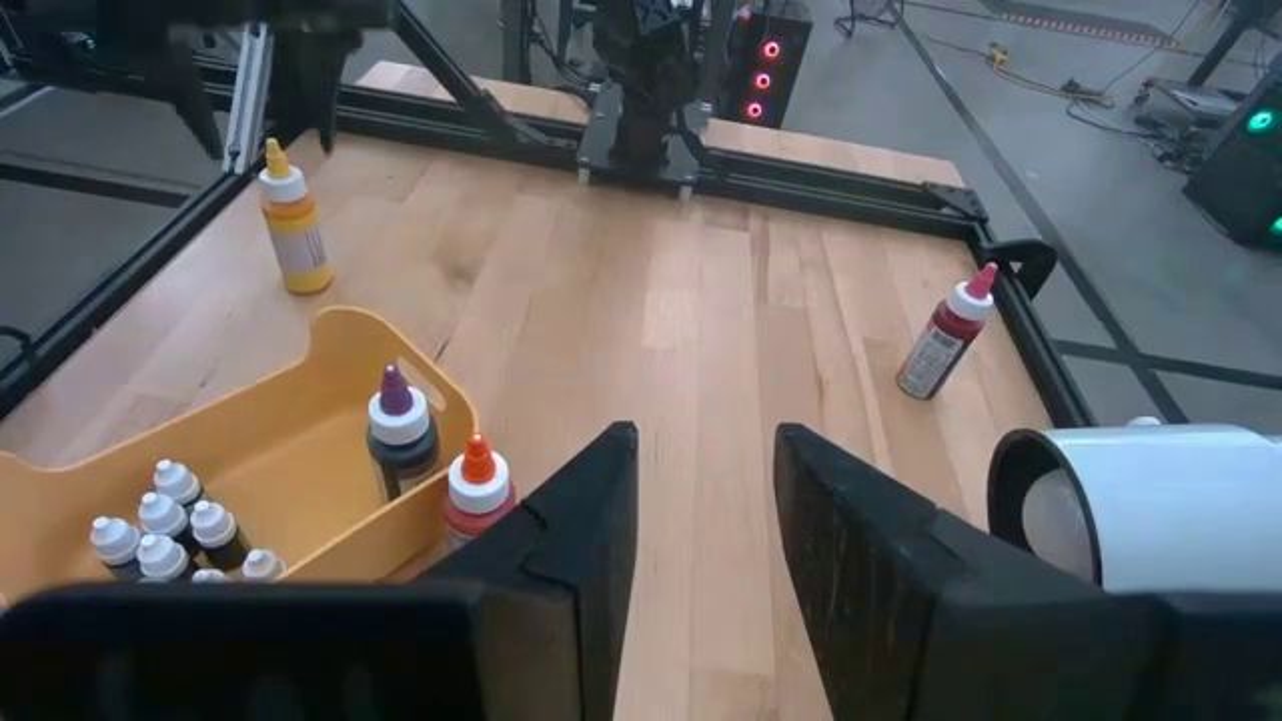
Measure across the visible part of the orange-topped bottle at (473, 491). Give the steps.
Real span ≈ 2.8 cm
Edges: (449, 491), (513, 491)
Span in pixels = 513 - 449 = 64 px
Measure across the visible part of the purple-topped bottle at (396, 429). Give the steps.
Real span ≈ 3.3 cm
Edges: (367, 440), (431, 417)
Span in pixels = √((431 - 367)² + (440 - 417)²) = 68 px
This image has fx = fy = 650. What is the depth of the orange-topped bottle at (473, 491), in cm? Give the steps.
Distance from the camera = focal length × real span / span in pixels = 650 × 2.8 / 64 = 28.4 cm
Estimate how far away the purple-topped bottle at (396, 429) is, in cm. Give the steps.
Distance from the camera = focal length × real span / span in pixels = 650 × 3.3 / 68 = 31.5 cm
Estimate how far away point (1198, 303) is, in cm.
233.4
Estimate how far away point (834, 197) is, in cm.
69.6
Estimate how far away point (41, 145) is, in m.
1.971
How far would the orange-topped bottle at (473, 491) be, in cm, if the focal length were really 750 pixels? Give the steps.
Distance from the camera = focal length × real span / span in pixels = 750 × 2.8 / 64 = 32.8 cm
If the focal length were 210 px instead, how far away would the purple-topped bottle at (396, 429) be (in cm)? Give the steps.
Distance from the camera = focal length × real span / span in pixels = 210 × 3.3 / 68 = 10.2 cm
